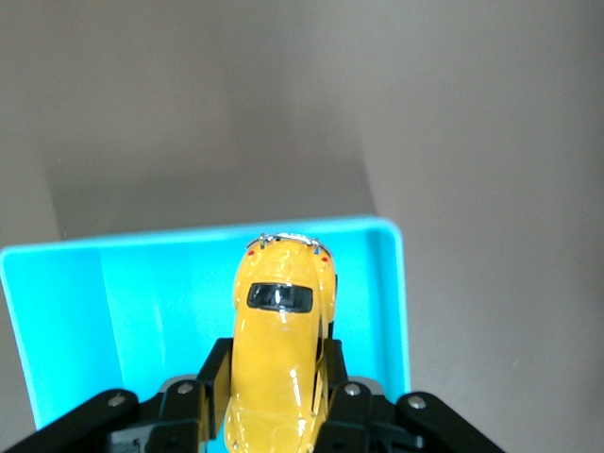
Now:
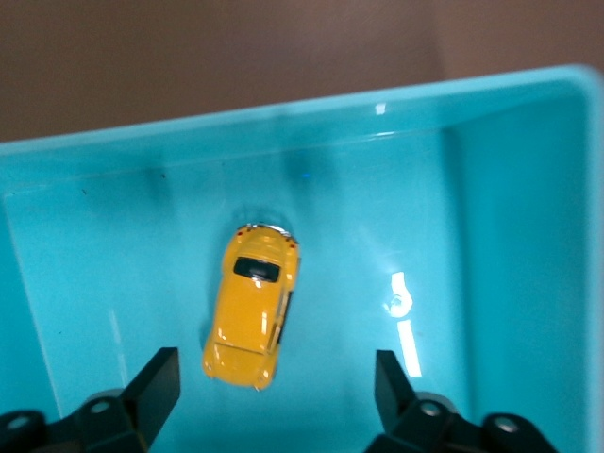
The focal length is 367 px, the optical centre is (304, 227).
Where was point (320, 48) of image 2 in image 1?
[285, 172]
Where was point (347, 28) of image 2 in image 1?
[303, 161]
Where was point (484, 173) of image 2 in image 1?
[381, 259]
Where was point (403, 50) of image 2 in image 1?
[338, 175]
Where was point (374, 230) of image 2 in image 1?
hidden
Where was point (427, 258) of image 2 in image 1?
[353, 305]
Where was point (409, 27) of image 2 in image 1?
[341, 161]
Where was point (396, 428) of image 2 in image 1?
on the gripper
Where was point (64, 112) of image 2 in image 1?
[133, 202]
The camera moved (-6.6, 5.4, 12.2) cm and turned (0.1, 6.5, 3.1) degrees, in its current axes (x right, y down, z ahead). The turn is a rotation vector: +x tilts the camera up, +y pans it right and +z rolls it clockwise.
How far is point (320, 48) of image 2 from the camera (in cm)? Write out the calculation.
Same point in image 1: (285, 172)
Lens distortion: small
Without the rotation = (285, 172) rotated by (-0.1, -6.5, -3.1) degrees = (240, 174)
Shift in y = 174 - 48 = 126 px
Pixels from centre = 174 - 227 = -53 px
Depth = (focal length * move down - pixels from centre * move ahead) / shift = (367 * 5.4 - (-53) * 12.2) / 126 = (1981.8 - (-646.6)) / 126 = 2628.4 / 126 = 20.9 cm
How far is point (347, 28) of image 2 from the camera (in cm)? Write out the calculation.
Same point in image 1: (303, 161)
Lens distortion: small
Without the rotation = (303, 161) rotated by (-0.1, -6.5, -3.1) degrees = (258, 162)
Shift in y = 162 - 28 = 134 px
Pixels from centre = 162 - 227 = -65 px
Depth = (focal length * move down - pixels from centre * move ahead) / shift = (367 * 5.4 - (-65) * 12.2) / 134 = (1981.8 - (-793)) / 134 = 2774.8 / 134 = 20.7 cm
